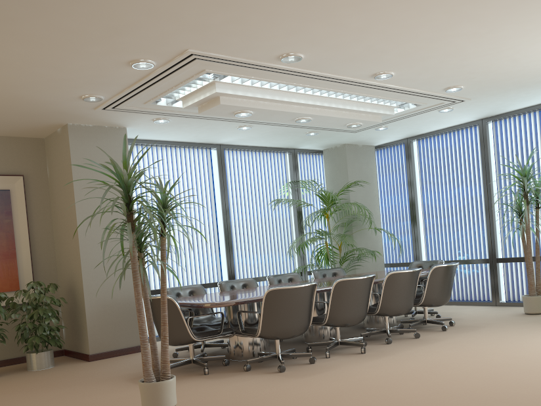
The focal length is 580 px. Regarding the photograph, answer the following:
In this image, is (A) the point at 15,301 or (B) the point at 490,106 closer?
(A) the point at 15,301

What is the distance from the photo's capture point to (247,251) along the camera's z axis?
9973 millimetres

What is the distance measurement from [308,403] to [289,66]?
10.9 feet

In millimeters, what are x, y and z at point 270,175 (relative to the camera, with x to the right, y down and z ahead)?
(9, -479, 10505)

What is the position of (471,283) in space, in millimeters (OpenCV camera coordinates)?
(3437, 1372, 9734)

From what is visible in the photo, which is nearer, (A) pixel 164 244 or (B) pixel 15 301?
(A) pixel 164 244

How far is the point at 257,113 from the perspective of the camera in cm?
709

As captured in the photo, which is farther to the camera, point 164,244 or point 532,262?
point 532,262

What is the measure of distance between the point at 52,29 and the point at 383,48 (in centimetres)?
294

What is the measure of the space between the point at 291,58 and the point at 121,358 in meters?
4.31

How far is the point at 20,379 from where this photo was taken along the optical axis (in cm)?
651

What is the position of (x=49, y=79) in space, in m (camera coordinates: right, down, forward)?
(-2.13, -1.18, 5.82)

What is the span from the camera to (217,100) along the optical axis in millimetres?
6541

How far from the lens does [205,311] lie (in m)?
7.45

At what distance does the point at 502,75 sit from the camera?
22.9 feet

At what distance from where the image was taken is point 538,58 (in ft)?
21.0

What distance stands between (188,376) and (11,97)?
136 inches

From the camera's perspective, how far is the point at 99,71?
18.7 feet

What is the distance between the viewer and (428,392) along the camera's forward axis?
14.3 feet

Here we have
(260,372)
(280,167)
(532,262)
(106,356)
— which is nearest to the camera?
(260,372)

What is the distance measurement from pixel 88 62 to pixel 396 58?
297cm

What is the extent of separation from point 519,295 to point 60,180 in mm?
7091

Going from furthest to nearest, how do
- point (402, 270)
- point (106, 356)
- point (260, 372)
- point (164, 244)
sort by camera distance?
point (106, 356)
point (402, 270)
point (260, 372)
point (164, 244)
